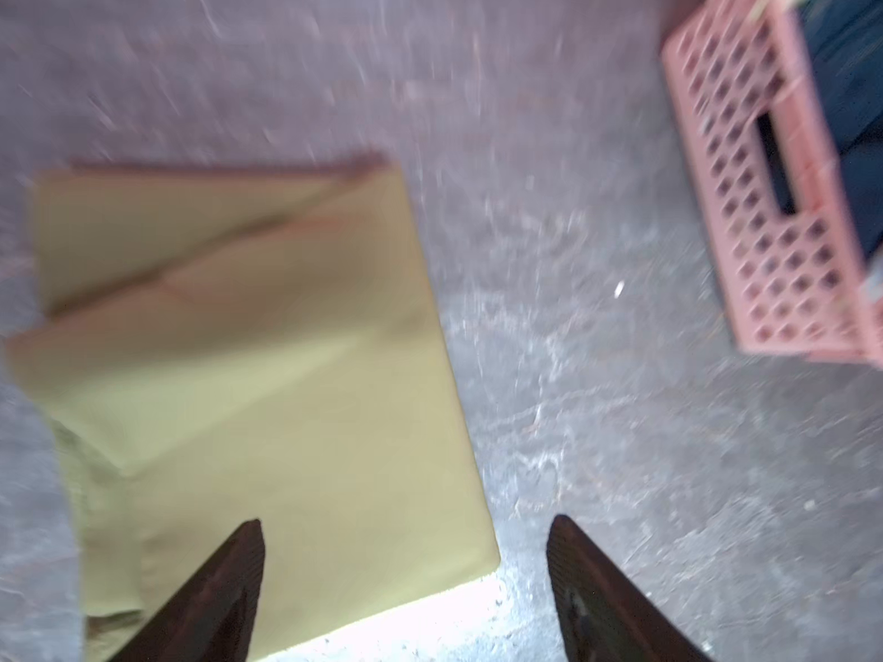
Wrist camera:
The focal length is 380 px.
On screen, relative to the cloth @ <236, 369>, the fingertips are lower.
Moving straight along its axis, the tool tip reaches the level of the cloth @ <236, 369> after 3.7 inches.
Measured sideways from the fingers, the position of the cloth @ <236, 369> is 3.3 inches left.
